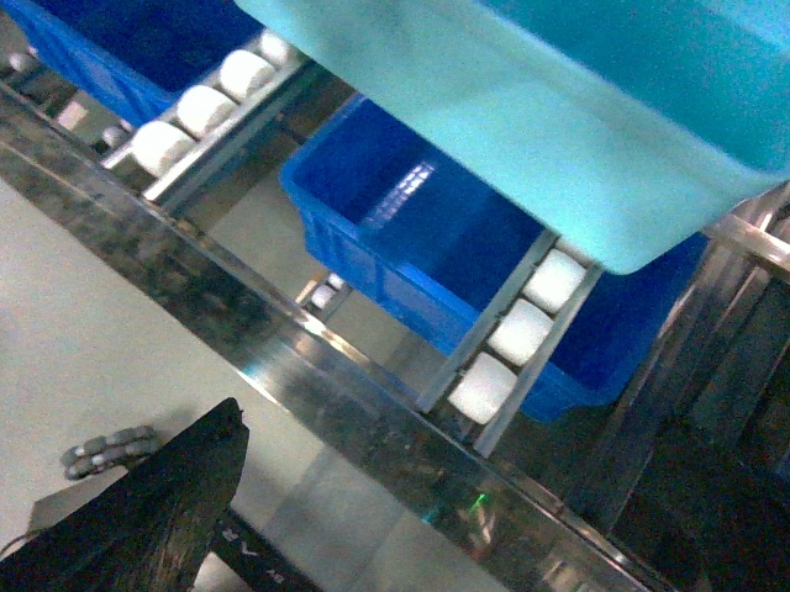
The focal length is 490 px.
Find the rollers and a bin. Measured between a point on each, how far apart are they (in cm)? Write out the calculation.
Rollers: at (525, 326), depth ≈ 25.5 cm
Bin: at (531, 100), depth ≈ 20.5 cm
Difference across the image ≈ 9.7 cm
Depth difference = 25.5 − 20.5 = 5.0 cm
Distance = √(difference across the image² + depth difference²) = √(9.7² + 5.0²) = 10.9 cm
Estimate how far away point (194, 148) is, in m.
0.287
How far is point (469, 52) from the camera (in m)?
0.203
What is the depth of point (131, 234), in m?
0.248
